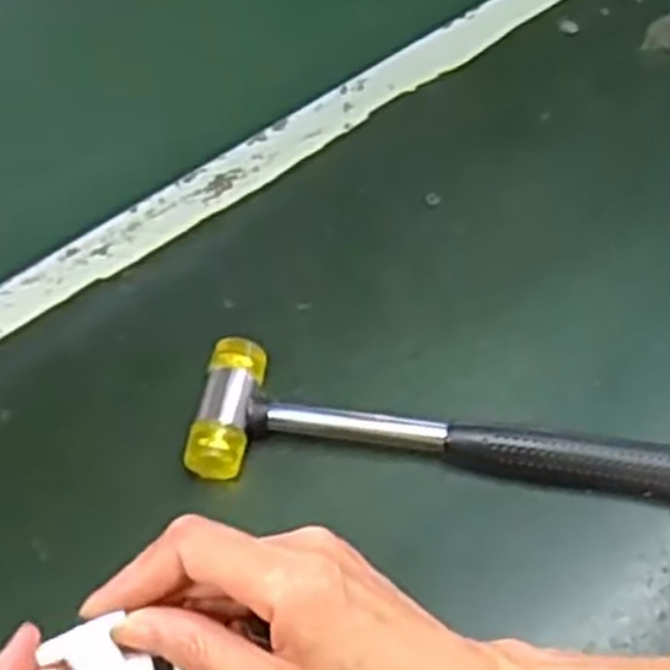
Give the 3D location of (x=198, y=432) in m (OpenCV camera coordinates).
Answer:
(-0.057, 0.044, 0.436)

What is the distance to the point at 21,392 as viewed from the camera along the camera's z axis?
478 mm

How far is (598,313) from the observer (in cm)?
49.2

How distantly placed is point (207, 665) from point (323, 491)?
0.132 m

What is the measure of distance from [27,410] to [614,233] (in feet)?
1.002

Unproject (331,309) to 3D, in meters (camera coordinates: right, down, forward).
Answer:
(0.001, -0.010, 0.492)

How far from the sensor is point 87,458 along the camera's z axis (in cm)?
45.6

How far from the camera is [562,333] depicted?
1.589 feet

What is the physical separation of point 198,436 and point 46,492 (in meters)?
0.073

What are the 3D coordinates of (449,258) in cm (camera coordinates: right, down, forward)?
(6.0, -3.7, 50.6)

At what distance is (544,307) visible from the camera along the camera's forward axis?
0.494m

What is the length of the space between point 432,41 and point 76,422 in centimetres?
31.0

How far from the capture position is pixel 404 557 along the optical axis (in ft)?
1.370

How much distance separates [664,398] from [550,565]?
0.107 meters

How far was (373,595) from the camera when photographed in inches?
12.48

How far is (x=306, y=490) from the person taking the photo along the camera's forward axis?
17.23 inches

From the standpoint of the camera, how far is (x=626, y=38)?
590 mm

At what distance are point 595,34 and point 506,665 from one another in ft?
1.331
